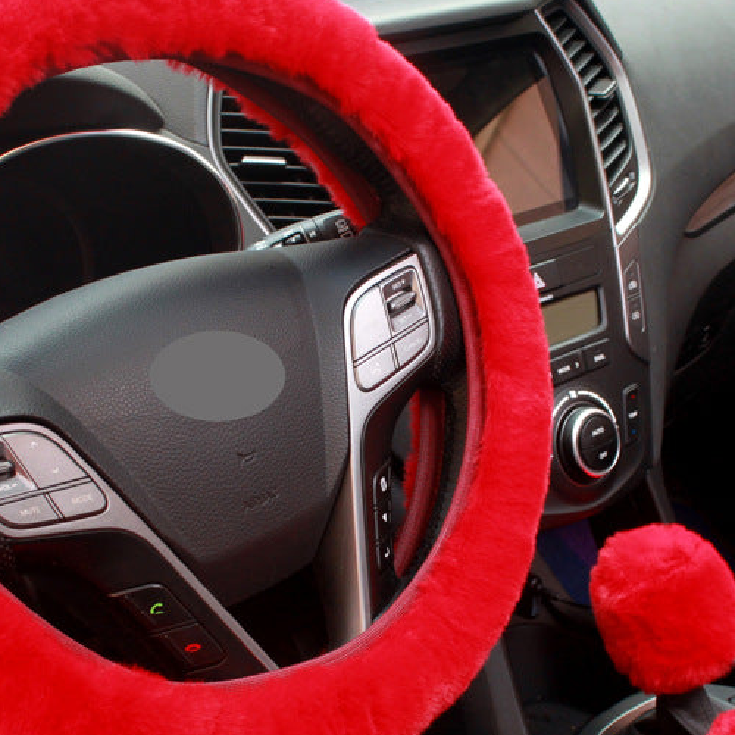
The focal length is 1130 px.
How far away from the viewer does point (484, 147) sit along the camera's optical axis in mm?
1224

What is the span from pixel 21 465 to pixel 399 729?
0.24 metres

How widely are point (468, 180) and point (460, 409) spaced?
141 mm

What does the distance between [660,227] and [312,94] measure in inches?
32.4

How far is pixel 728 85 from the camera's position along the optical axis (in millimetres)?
1495

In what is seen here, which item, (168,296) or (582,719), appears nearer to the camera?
(168,296)

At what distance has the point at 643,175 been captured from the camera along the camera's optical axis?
133 cm

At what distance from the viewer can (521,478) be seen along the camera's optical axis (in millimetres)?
664

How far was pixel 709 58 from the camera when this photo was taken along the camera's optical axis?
1.49 metres

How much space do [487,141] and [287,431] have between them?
0.69 m

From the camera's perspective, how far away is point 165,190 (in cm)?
102

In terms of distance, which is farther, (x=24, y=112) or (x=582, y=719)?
(x=582, y=719)

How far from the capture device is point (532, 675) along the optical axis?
55.5 inches

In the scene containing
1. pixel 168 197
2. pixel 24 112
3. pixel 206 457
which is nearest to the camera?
pixel 206 457

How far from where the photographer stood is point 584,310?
48.9 inches

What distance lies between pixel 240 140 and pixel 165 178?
0.28ft

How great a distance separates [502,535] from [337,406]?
12 centimetres

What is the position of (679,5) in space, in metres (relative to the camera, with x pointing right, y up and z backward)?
(0.40, 0.47, -1.53)

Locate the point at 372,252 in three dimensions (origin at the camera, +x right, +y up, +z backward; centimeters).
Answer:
(0, 7, -69)

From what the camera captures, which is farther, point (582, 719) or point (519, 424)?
point (582, 719)

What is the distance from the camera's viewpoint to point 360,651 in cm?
59

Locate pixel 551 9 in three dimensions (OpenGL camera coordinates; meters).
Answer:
(0.20, 0.40, -1.31)

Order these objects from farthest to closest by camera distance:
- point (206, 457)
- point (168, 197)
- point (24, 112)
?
point (168, 197), point (24, 112), point (206, 457)
